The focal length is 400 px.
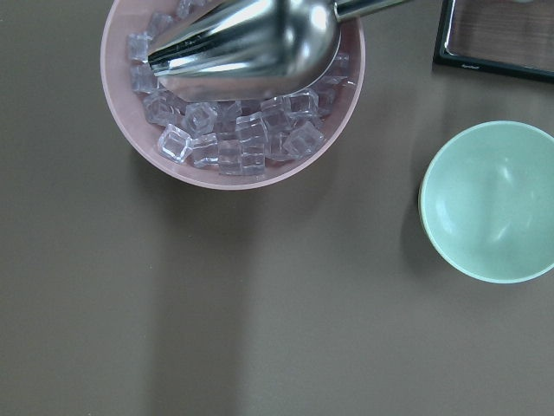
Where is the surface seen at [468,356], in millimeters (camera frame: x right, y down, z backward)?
(186, 146, -390)

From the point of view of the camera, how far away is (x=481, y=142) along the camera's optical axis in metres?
0.36

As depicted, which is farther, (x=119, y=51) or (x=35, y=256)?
(x=35, y=256)

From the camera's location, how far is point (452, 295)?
0.39m

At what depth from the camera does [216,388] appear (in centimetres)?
39.5

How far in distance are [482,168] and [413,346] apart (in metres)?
0.18

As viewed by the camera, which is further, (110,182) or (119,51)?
(110,182)

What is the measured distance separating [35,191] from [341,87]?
318 mm

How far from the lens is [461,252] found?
0.36m

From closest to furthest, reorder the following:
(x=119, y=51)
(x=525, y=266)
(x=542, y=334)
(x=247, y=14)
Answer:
(x=247, y=14) → (x=119, y=51) → (x=525, y=266) → (x=542, y=334)

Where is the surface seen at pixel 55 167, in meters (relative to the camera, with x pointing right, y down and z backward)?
(-0.224, -0.039, -0.404)

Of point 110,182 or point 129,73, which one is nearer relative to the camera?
point 129,73

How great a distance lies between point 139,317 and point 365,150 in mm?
279

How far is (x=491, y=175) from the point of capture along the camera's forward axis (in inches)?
15.04

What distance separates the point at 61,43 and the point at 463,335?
1.627 ft

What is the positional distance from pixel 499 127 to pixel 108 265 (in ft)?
1.26

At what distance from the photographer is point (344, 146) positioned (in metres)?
0.40

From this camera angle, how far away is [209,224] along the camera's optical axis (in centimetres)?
39.9

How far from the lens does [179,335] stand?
1.304ft

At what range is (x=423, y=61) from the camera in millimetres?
397

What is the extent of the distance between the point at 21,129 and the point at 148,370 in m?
0.28

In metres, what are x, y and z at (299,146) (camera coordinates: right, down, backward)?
(0.017, -0.050, -0.331)

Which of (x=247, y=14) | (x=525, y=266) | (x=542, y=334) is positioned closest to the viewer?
(x=247, y=14)
